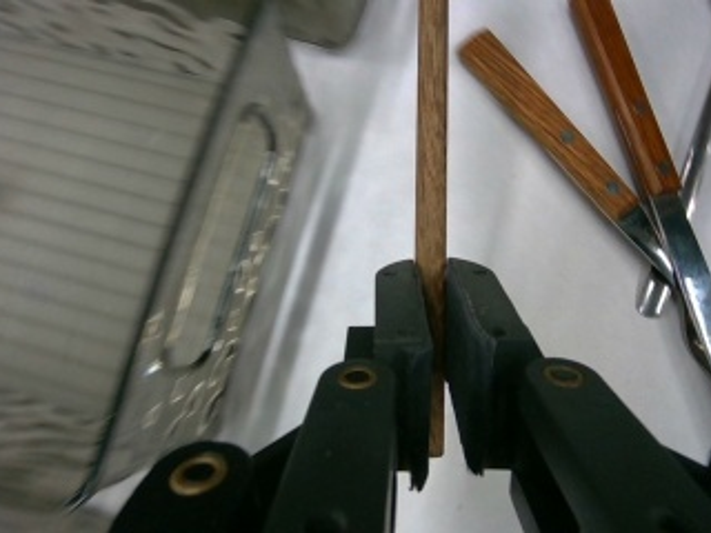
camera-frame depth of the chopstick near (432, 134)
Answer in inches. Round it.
4
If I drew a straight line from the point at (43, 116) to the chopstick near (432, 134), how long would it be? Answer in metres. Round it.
0.21
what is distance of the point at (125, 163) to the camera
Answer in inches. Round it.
9
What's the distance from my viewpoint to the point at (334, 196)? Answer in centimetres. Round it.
20
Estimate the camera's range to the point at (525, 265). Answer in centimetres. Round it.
19
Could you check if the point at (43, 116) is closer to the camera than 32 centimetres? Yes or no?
yes
